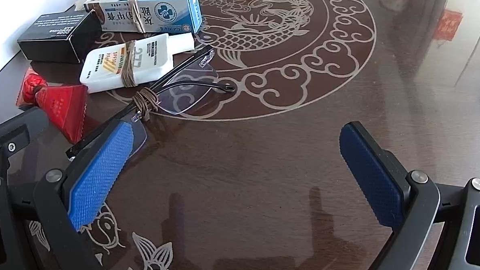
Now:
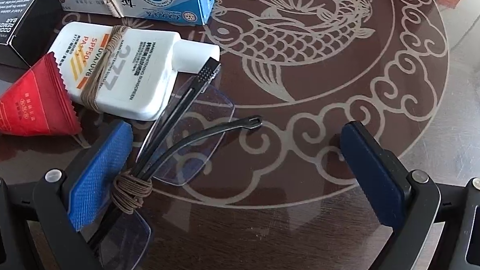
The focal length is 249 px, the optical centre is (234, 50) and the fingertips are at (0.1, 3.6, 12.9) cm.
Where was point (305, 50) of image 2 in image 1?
[257, 43]
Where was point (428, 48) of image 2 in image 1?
[354, 38]
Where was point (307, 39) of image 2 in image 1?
[259, 37]
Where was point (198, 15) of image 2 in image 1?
[191, 27]
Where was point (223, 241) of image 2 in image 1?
[198, 140]
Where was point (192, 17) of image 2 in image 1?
[187, 28]
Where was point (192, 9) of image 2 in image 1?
[187, 22]
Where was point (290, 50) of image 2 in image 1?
[247, 44]
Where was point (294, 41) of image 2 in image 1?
[251, 39]
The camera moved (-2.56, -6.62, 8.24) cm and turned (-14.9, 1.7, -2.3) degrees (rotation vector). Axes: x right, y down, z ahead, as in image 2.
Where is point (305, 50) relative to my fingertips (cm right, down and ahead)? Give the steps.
In image 1: (257, 43)
Lens distortion: small
Corrected for the turn = (257, 43) rotated by (14.9, -1.7, 2.3) degrees = (252, -23)
Disparity in y = -23 − 50 = -73 px
Pixels from centre = -23 − 50 = -73 px
Depth = (focal length × move down − pixels from centre × move ahead) / disparity = (249 × (-6.62) − (-73) × 8.24) / (-73) = (-1648.38 − (-601.52)) / (-73) = -1046.86 / (-73) = 14.3 cm
Right of the camera ≈ 4.3 cm
Down from the camera ≈ 0.0 cm
Offset = (right, down, depth) − fingertips = (4.3, 0.0, 14.3) − (0.1, 3.6, 12.9) = (4.2, -3.6, 1.4) cm
Between the fingers? no
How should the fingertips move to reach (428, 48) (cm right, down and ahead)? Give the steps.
In image 1: (354, 38)
Lens distortion: too large to triangulate
Depth by eye ≈ 14.2 cm
Right of the camera ≈ 14.3 cm
Down from the camera ≈ -0.1 cm
Offset = (right, down, depth) − fingertips = (14.3, -0.1, 14.2) − (0.1, 3.6, 12.9) = (14.2, -3.7, 1.3) cm
Between the fingers? no
